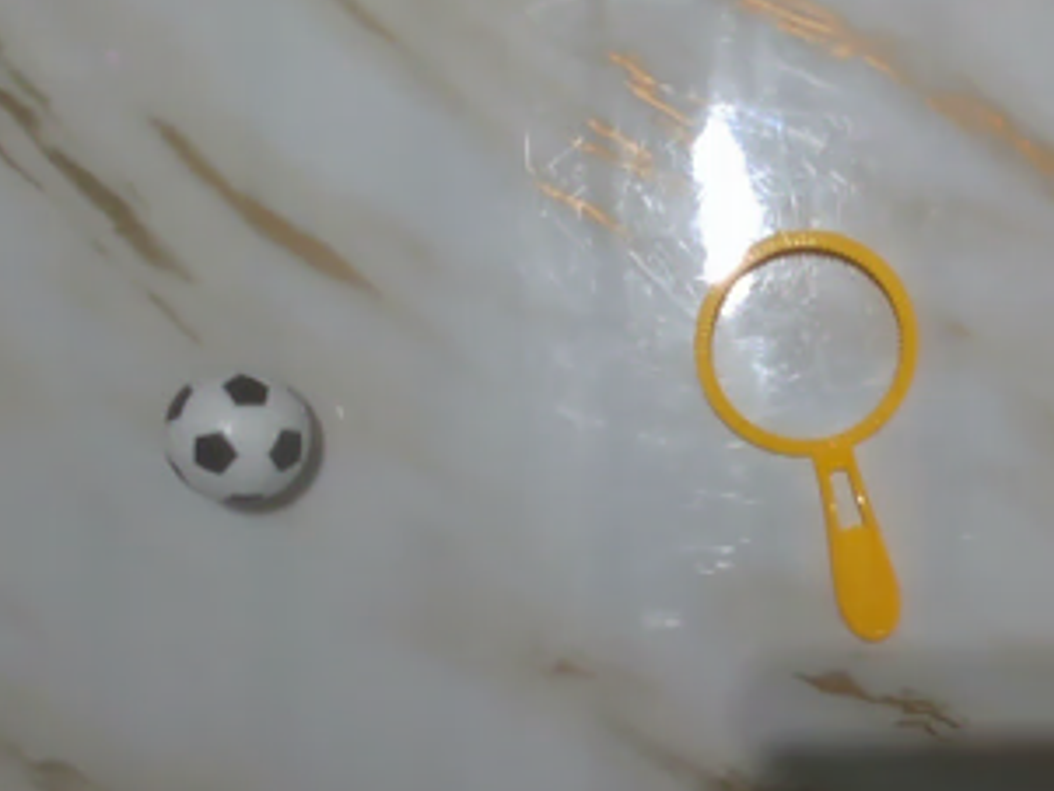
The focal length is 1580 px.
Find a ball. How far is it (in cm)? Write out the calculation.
Pixel: (243, 425)
Opposite edges: (166, 414), (305, 461)
Apparent span = sqrt((305 - 166)^2 + (461 - 414)^2) = 147 px
True span ≈ 3.5 cm
Depth = focal length * true span / apparent span = 1580 * 3.5 / 147 = 37.6 cm
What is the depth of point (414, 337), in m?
0.427
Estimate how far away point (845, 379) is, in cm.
42.7
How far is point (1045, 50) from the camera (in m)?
0.425
